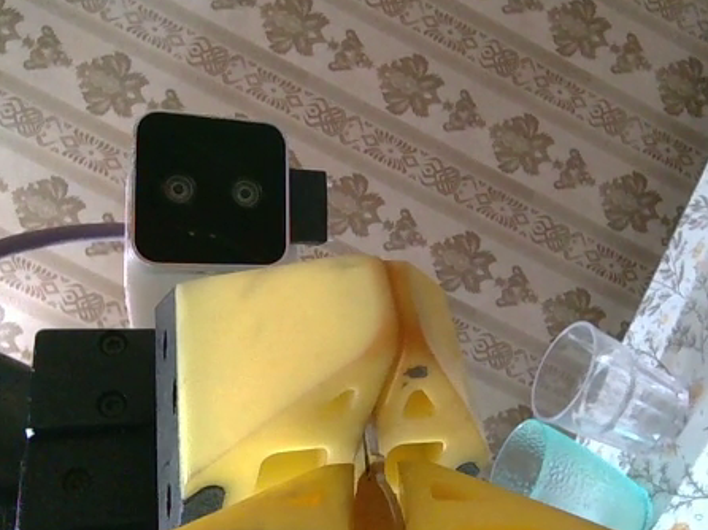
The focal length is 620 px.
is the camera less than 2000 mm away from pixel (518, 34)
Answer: yes
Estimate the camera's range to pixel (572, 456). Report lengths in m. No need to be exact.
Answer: Somewhere near 0.43 m.
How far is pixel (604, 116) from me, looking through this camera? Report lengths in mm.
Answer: 663 mm, roughly.
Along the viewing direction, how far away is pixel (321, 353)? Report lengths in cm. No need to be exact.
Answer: It's 8 cm away.
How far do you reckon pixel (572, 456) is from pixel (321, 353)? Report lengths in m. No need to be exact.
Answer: About 0.40 m apart.
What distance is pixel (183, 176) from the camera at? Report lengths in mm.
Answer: Looks like 169 mm.
